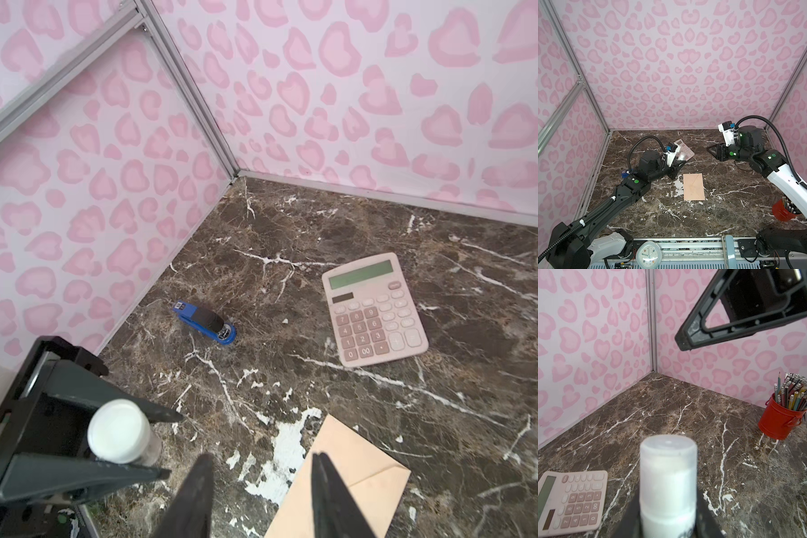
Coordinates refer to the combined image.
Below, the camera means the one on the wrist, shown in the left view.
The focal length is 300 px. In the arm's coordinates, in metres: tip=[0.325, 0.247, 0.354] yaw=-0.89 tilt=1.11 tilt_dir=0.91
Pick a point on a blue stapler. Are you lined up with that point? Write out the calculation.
Blue stapler: pixel (205, 322)
Going straight down, the gripper lands at: (378, 473)
Offset right in the picture ≈ -0.241 m
Offset up in the picture ≈ 0.213 m
Picture right, in the arm's axes = (cos(yaw), sin(yaw)) = (cos(-0.89), sin(-0.89)) = (0.629, -0.777)
Picture up, in the arm's axes = (-sin(yaw), cos(yaw)) = (0.777, 0.629)
Move = offset right × picture right + offset up × picture up = -0.241 × (0.629, -0.777) + 0.213 × (0.777, 0.629) = (0.014, 0.321) m
Target = tip + move = (0.325, 0.247) + (0.014, 0.321) = (0.339, 0.568) m
Distance to move = √(0.014² + 0.321²) = 0.321 m
Lined up (within 0.02 m)? 0.321 ≥ 0.02, so no
